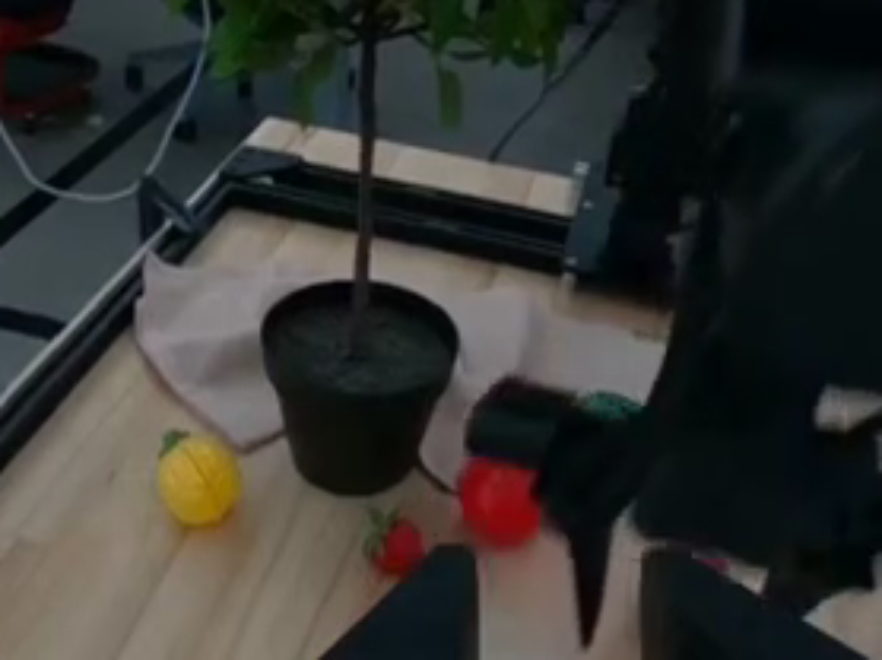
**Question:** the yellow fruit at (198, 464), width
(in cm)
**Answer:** 4.8

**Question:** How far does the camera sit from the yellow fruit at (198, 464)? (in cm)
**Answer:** 60.9

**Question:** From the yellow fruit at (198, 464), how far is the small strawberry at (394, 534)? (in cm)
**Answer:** 12.4

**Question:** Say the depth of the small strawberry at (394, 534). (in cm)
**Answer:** 60.5

